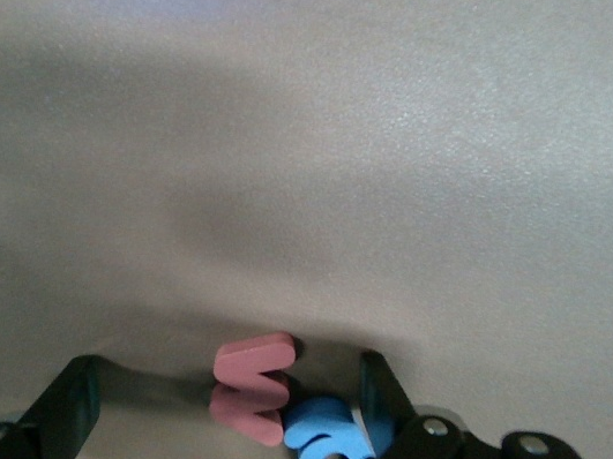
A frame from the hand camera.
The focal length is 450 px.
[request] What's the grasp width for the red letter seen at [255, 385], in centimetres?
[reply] 2.3cm
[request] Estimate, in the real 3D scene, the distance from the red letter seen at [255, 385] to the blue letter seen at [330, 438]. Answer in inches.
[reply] It's about 1.1in.
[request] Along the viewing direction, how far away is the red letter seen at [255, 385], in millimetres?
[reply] It's about 139mm away.
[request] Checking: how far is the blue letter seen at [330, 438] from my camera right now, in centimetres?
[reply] About 13.8cm.
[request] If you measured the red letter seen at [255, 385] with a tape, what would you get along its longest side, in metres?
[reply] That's around 0.033m.
